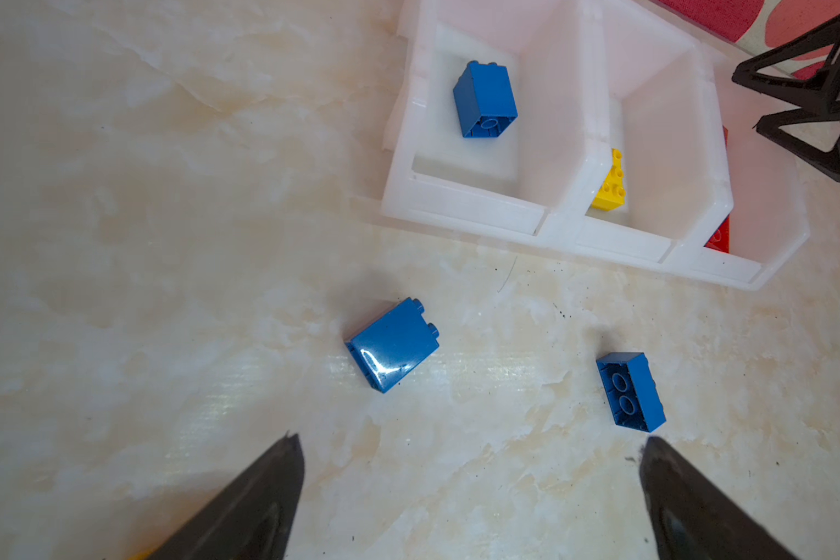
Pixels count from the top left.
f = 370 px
### From the viewpoint of someone facing the lens, which side is the yellow lego at (608, 201) on when compared to the blue lego at (396, 341), left or right?
Left

### Suppose something hits the blue lego at (396, 341) on the side next to the yellow lego at (608, 201). Does the blue lego at (396, 341) move left or right in the image?
Left

### Were both items moved onto the same ray from the camera without changing their distances, which would be the occluded one, the yellow lego at (608, 201) or the blue lego at (396, 341)?
The yellow lego

### If the screen darkens row by row starting at the bottom, which of the blue lego at (396, 341) or the yellow lego at (608, 201) goes dark first?
The blue lego

